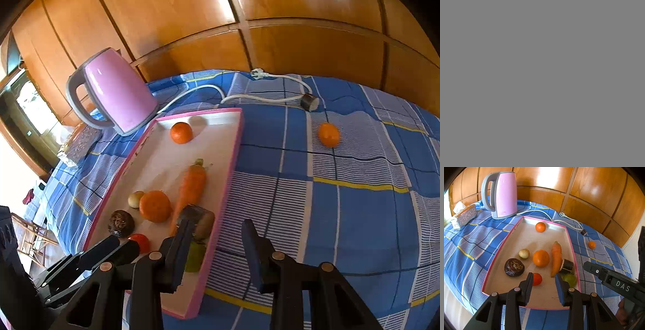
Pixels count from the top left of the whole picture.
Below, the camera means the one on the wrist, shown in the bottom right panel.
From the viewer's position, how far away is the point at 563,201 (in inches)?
15.73

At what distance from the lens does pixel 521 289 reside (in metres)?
0.08

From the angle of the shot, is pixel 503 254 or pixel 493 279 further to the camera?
pixel 503 254

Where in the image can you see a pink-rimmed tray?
(546, 237)

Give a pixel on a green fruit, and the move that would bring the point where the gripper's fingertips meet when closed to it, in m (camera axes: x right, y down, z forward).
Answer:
(570, 279), offset (0.057, 0.019, 0.021)

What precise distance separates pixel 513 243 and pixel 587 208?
0.50 meters

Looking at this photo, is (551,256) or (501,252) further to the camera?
(551,256)

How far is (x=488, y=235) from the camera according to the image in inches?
8.57

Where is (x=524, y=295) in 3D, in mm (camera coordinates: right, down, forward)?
(-20, 43, 71)

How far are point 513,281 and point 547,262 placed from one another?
3.35 inches

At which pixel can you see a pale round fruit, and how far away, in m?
[524, 253], 0.174 m

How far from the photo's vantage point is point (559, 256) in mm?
189

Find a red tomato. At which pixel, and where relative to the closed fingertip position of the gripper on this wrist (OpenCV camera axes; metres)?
[537, 279], offset (-0.012, 0.014, 0.013)

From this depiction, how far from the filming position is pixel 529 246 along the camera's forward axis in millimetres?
219

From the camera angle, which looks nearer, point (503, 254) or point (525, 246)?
point (503, 254)

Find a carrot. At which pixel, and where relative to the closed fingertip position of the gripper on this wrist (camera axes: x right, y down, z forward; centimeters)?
[557,256], offset (3.2, -3.0, 5.8)

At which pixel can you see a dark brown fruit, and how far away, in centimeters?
(514, 267), 14.4 centimeters

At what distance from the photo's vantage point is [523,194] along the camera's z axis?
382 millimetres

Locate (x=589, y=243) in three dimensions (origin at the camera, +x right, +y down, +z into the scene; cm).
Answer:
(20.4, -5.0, 30.3)

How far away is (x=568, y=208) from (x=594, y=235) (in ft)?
0.78

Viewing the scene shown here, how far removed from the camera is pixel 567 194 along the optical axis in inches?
13.99

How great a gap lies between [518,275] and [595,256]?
300 millimetres

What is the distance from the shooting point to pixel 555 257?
18.7 centimetres
